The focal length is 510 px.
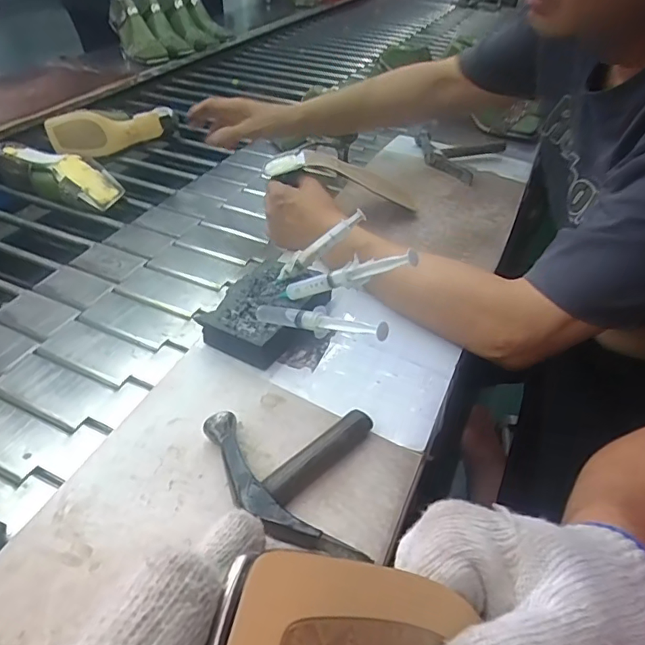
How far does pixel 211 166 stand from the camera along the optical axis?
3.202 feet

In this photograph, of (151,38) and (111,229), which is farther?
(151,38)

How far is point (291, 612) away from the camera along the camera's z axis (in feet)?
0.41

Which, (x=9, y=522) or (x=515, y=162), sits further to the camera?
(x=515, y=162)

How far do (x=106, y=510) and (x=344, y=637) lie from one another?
31.0 centimetres

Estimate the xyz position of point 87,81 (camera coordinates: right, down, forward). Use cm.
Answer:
(-56.6, -58.1, 123.6)

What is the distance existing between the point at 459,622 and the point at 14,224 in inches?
33.97

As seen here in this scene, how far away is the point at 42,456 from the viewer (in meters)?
0.48

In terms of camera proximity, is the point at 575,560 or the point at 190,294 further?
the point at 190,294

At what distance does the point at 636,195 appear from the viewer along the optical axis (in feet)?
1.41

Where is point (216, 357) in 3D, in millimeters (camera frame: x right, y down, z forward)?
(-107, 35, 515)

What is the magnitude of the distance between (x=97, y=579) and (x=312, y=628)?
11.36 inches

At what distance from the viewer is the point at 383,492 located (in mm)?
408

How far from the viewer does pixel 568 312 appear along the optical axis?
0.46 metres

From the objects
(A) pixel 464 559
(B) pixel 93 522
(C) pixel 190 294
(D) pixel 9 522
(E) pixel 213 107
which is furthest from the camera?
(E) pixel 213 107

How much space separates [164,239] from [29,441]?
14.68 inches

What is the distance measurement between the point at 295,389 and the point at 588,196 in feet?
1.38

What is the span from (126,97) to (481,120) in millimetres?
874

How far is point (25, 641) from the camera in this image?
0.32m

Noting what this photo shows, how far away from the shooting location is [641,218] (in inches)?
16.80

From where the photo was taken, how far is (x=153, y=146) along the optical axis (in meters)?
1.05

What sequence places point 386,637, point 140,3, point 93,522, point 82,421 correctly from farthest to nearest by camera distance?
point 140,3
point 82,421
point 93,522
point 386,637

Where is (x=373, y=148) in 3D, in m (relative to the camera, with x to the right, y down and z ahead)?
(0.111, -0.377, 1.109)
